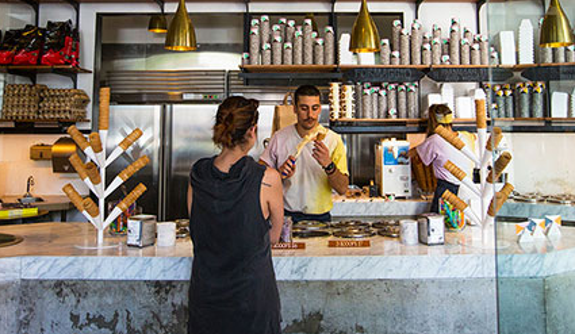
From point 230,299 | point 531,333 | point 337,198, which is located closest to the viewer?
point 531,333

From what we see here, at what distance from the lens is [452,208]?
264 centimetres

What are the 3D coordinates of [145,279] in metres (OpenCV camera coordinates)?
(-0.61, 0.48, 1.98)

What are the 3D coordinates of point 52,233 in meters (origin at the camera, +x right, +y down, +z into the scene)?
(-1.34, 0.38, 2.56)

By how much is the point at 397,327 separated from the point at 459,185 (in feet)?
6.67

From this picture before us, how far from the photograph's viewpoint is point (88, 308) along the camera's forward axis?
2061mm

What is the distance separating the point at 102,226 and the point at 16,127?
2.85 metres

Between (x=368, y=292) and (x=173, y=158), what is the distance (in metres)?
3.14

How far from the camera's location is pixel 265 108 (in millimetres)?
4832

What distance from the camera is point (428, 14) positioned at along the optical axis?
486cm

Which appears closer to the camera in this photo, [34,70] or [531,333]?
[531,333]

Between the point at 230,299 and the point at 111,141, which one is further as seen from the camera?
the point at 111,141

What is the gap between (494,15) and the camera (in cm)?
100

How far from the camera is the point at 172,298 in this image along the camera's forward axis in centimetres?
209

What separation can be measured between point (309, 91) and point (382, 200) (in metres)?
1.57

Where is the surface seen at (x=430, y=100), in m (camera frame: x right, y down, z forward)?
(1.35, -0.64, 4.58)

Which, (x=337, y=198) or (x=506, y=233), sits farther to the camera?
(x=337, y=198)

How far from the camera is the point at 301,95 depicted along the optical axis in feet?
9.96

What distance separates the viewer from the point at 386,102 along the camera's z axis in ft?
14.9

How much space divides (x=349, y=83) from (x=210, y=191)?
324 cm

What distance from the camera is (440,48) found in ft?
14.7

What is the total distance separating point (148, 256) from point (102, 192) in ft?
1.58

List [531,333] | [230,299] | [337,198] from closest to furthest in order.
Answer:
[531,333] < [230,299] < [337,198]
